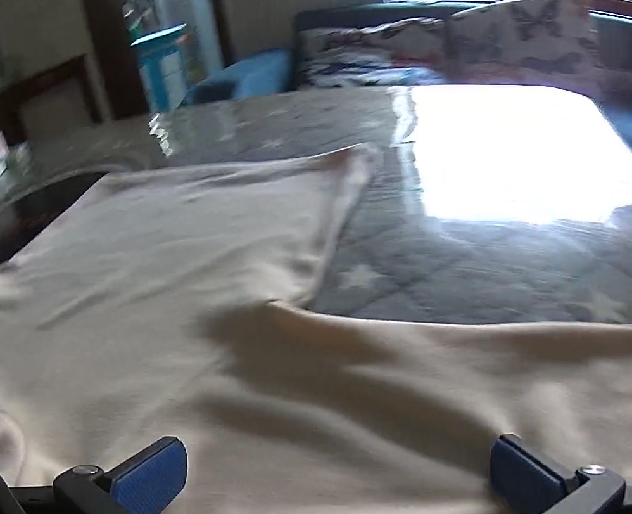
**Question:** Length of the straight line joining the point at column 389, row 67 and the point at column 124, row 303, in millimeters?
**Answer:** roughly 1738 mm

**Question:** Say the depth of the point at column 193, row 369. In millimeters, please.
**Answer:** 198 mm.

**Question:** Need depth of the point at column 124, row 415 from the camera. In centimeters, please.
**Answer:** Close to 18.2 cm.

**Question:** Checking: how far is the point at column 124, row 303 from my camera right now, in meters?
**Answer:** 0.256 m, roughly.

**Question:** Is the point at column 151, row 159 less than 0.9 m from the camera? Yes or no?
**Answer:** Yes.

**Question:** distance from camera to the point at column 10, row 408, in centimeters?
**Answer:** 19.5 cm.

